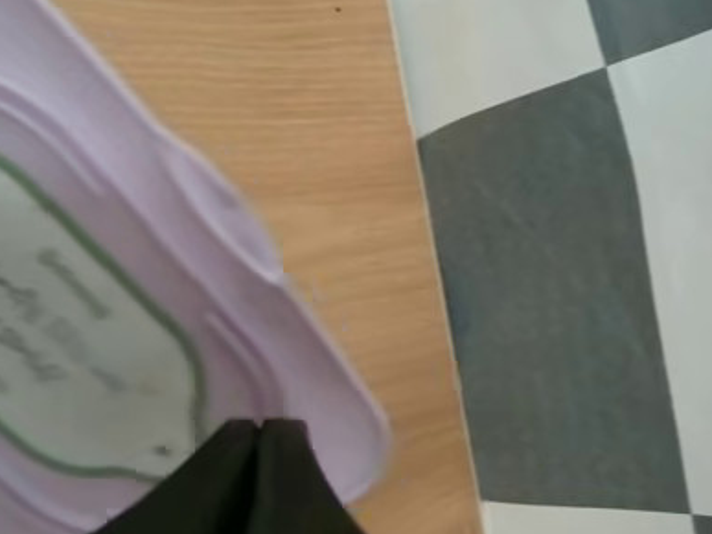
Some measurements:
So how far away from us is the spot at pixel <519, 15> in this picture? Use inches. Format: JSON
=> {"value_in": 10.5}
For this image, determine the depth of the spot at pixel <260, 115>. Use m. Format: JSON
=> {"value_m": 0.260}
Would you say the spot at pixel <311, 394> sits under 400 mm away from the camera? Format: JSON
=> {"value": true}
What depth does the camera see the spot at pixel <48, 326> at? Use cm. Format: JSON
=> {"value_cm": 19.3}
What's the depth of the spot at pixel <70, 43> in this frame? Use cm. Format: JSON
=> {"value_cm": 21.6}
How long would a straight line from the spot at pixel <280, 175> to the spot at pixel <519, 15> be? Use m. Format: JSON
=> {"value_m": 0.109}
